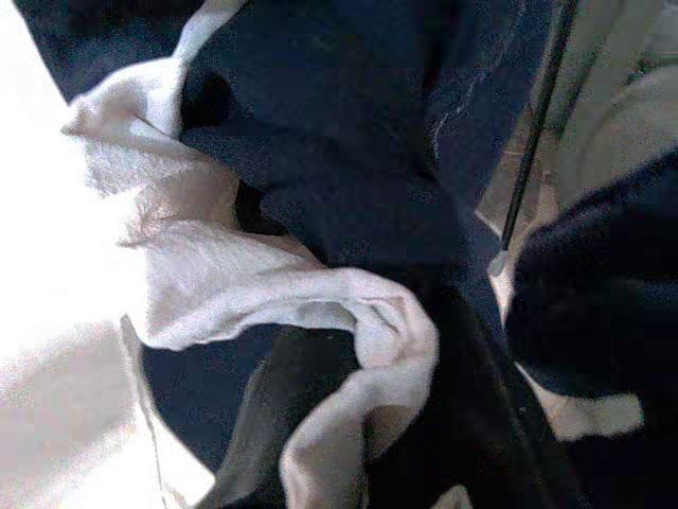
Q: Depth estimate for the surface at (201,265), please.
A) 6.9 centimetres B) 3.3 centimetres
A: A) 6.9 centimetres
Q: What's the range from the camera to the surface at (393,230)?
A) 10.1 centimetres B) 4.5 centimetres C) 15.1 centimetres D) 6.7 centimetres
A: D) 6.7 centimetres
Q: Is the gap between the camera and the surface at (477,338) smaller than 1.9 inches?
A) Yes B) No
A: B) No
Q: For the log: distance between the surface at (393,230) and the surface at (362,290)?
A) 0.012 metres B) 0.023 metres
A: A) 0.012 metres
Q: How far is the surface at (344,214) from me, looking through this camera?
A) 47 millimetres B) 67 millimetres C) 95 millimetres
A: B) 67 millimetres
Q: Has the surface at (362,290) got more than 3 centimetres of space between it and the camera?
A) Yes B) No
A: A) Yes
